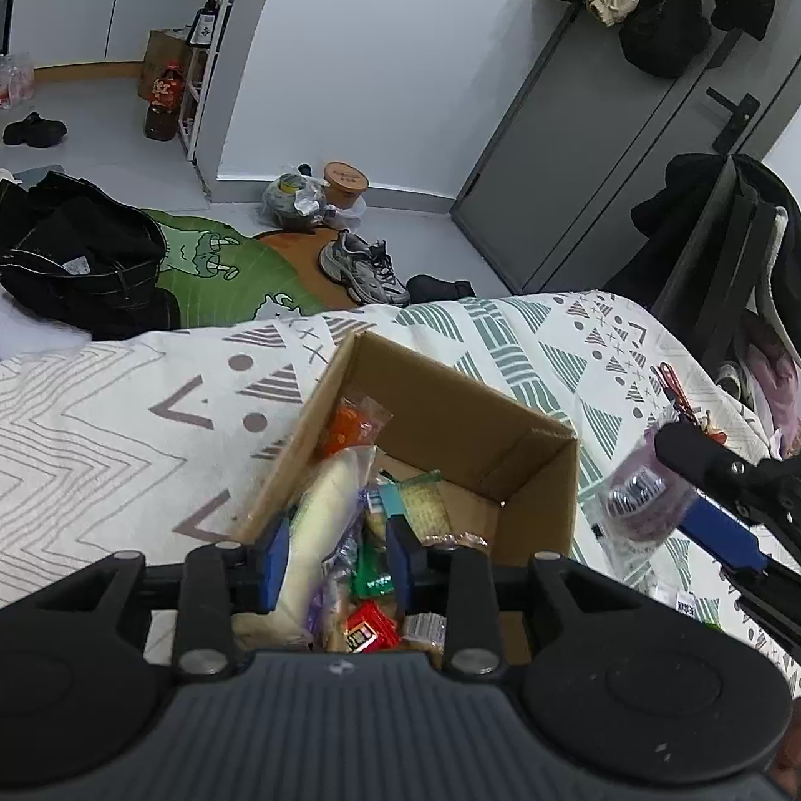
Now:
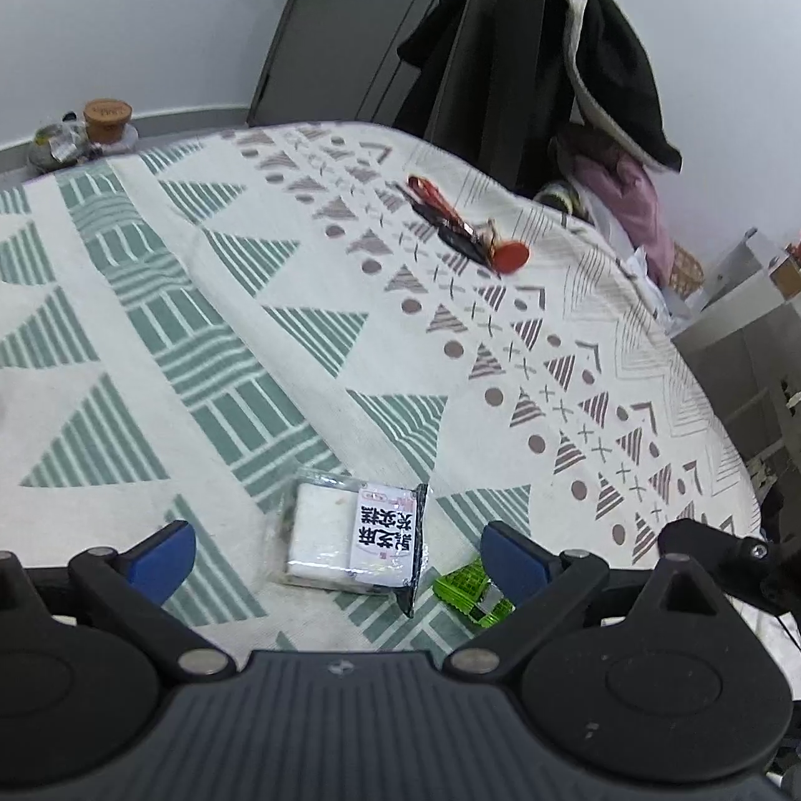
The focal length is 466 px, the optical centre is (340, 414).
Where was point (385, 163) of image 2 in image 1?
[644, 344]
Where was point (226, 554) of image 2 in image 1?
hidden
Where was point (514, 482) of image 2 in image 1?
[714, 596]
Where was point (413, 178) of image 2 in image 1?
[663, 364]
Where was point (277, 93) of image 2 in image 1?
[484, 195]
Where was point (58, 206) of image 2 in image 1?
[481, 344]
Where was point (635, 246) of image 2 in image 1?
[775, 426]
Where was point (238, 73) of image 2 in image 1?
[454, 167]
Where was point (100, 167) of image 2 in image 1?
[494, 311]
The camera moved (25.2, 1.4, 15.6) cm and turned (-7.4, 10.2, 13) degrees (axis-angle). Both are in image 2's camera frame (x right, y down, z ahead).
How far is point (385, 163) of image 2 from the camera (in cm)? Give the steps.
Same point in image 1: (644, 344)
Lens distortion: too large to triangulate
Depth: about 46.8 cm
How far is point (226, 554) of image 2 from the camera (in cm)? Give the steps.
Same point in image 1: hidden, so can't triangulate
Depth: about 20.3 cm
